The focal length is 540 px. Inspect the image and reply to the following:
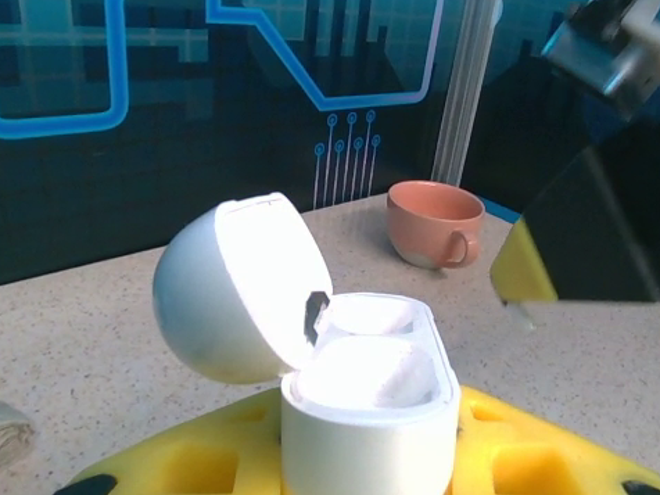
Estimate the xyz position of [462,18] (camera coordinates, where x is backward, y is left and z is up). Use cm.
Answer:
(-81.3, -20.6, 35.7)

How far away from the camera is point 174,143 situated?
23.45 inches

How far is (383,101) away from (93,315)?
1.597 ft

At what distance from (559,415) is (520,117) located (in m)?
0.51

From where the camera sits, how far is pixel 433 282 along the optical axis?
0.62 meters

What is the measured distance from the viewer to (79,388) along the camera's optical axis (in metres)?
0.43

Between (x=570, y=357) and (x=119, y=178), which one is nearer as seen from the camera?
(x=570, y=357)

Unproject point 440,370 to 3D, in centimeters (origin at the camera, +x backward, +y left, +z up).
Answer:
(-6.5, -1.3, -1.5)

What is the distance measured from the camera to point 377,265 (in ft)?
2.11

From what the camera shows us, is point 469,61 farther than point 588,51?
Yes

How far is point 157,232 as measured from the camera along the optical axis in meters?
0.63

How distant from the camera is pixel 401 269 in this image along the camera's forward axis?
0.64m

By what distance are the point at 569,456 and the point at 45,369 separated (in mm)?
459

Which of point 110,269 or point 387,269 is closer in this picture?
point 110,269

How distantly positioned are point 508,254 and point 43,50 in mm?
452

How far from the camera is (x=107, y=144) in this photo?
0.55 m

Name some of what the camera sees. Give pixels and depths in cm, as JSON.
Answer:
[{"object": "white charging case", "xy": [366, 424], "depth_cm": 5.5}]

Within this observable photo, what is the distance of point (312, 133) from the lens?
0.72 metres
